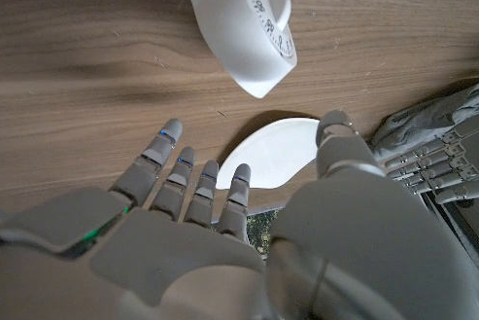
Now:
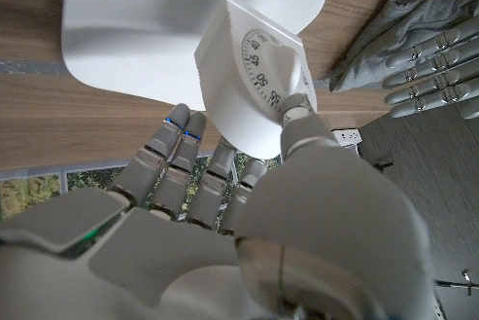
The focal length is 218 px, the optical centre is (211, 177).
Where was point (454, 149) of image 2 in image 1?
out of view
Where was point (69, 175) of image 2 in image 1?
hidden
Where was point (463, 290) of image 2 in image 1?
out of view
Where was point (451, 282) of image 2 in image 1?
out of view
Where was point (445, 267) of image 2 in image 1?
out of view
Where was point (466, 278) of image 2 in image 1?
out of view
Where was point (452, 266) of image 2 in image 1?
out of view
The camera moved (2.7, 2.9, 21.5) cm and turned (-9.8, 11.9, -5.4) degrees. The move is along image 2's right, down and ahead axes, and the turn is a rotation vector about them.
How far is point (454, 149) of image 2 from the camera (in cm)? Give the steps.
Same point in image 1: out of view, so can't triangulate
Depth ≈ 163.4 cm
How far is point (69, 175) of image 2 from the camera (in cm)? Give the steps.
Same point in image 1: hidden, so can't triangulate
Depth ≈ 45.1 cm
